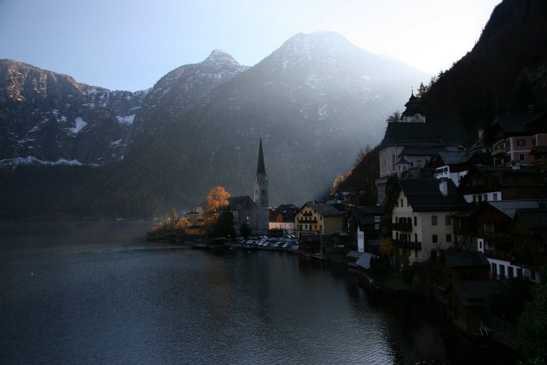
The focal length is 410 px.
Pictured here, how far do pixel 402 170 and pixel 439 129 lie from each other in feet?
41.6

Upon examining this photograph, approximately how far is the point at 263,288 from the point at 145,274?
2021 centimetres

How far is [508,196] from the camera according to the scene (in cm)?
3428

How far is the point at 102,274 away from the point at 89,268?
26.6 feet

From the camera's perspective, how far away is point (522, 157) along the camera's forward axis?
45688 millimetres

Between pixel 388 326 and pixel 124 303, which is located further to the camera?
pixel 124 303

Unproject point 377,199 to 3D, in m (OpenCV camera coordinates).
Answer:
(20.12, 3.31, 79.44)

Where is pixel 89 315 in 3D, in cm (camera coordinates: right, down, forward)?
(-1643, 1187, 3662)

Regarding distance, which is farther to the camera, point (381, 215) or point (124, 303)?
point (381, 215)

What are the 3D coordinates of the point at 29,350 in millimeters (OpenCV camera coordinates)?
(-16696, 11496, 28031)

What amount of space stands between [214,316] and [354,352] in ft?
46.4

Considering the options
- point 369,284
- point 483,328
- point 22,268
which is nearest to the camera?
point 483,328

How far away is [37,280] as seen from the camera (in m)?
53.7

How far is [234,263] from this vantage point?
219ft

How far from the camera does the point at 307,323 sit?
3158 cm

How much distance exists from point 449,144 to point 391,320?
47308 mm

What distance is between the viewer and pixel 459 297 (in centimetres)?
2656

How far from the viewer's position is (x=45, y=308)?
39.2 meters

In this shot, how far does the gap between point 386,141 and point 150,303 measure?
49611 mm

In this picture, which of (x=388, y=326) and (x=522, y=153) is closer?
(x=388, y=326)

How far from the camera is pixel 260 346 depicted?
2742 cm

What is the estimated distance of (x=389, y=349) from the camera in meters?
25.6

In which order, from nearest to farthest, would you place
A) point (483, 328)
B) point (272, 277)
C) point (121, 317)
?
1. point (483, 328)
2. point (121, 317)
3. point (272, 277)
